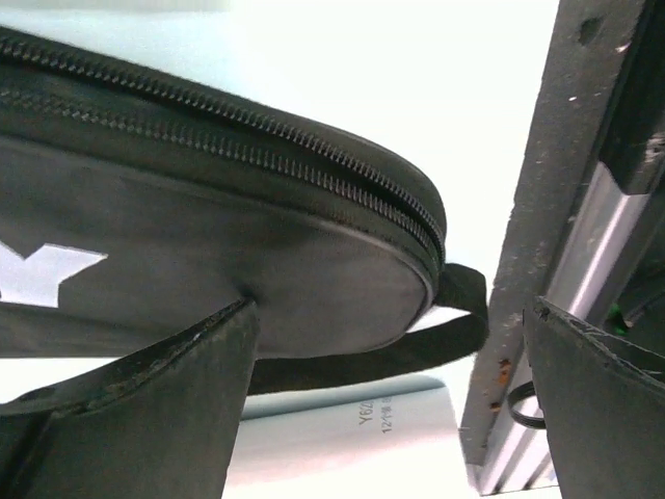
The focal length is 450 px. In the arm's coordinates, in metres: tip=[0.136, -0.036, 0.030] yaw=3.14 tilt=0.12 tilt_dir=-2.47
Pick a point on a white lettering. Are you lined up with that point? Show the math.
White lettering: pixel (31, 276)
Going straight down, the gripper lands at: (389, 288)
Gap right in the picture ~ -0.114 m
Gap up in the picture ~ 0.013 m
Picture right, in the arm's axes = (cos(yaw), sin(yaw)) = (cos(3.14), sin(3.14)) = (-1.000, 0.002)
Picture up, in the arm's axes = (-sin(yaw), cos(yaw)) = (-0.002, -1.000)
Move = gap right * picture right + gap up * picture up = -0.114 * (-1.000, 0.002) + 0.013 * (-0.002, -1.000) = (0.114, -0.013) m
New position = tip + move = (0.136, -0.036) + (0.114, -0.013) = (0.250, -0.049) m
Distance to move = sqrt(0.114**2 + (-0.013)**2) = 0.115 m
Lined up (within 0.02 m)? 0.115 >= 0.02, so no
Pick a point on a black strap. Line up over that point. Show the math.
Black strap: pixel (447, 342)
Going straight down, the gripper lands at: (389, 288)
Gap right in the picture ~ 0.025 m
Gap up in the picture ~ -0.050 m
Picture right, in the arm's axes = (cos(yaw), sin(yaw)) = (cos(3.14), sin(3.14)) = (-1.000, 0.002)
Picture up, in the arm's axes = (-sin(yaw), cos(yaw)) = (-0.002, -1.000)
Move = gap right * picture right + gap up * picture up = 0.025 * (-1.000, 0.002) + (-0.050) * (-0.002, -1.000) = (-0.025, 0.050) m
New position = tip + move = (0.136, -0.036) + (-0.025, 0.050) = (0.111, 0.014) m
Distance to move = sqrt((-0.025)**2 + 0.050**2) = 0.056 m
Lined up before the move (within 0.02 m)? 0.056 >= 0.02, so no
